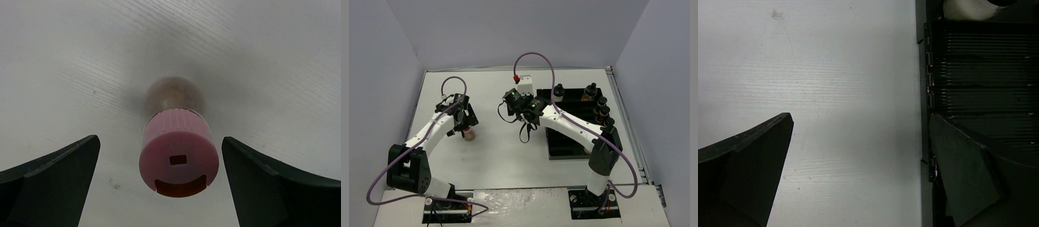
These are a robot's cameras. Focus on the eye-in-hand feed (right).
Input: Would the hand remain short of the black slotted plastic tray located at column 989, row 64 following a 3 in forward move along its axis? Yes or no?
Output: Yes.
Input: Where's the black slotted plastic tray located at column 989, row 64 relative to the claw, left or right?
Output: Right.
